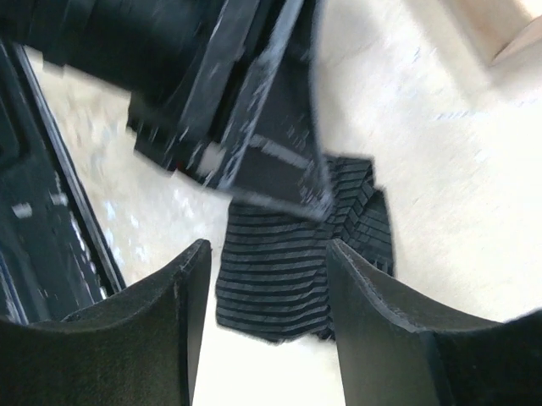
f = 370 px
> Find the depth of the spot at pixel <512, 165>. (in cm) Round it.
20 centimeters or so.
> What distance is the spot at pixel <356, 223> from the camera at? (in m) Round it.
Close to 0.21 meters.
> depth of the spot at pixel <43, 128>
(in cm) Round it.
About 26 centimeters from the camera.
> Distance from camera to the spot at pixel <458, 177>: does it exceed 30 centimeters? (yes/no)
no
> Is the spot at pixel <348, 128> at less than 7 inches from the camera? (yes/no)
no
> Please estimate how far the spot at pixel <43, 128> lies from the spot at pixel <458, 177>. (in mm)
Around 276 millimeters, point to point.
